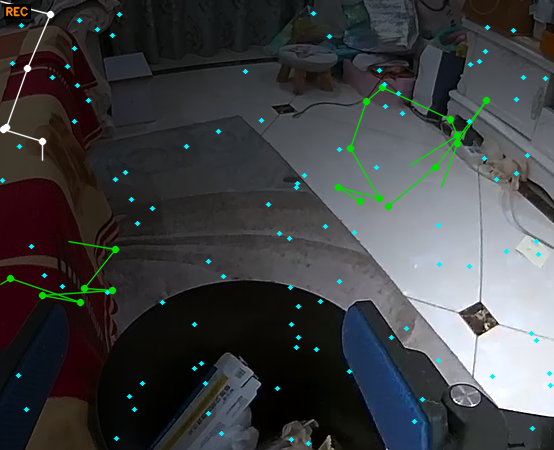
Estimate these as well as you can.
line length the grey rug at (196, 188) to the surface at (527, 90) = 1170 millimetres.
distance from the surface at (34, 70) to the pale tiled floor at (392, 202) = 1004 millimetres.
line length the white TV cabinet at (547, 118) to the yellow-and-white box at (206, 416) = 1426 millimetres.
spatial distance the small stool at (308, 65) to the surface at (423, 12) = 607 millimetres.
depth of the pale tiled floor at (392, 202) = 1257 millimetres.
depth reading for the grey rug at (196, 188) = 1225 millimetres.
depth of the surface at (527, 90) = 1273 millimetres.
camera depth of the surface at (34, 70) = 657 millimetres.
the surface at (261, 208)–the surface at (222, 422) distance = 867 millimetres.
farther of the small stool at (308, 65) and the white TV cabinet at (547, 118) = The small stool.
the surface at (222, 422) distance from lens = 346 millimetres.
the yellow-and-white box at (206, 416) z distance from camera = 348 millimetres.
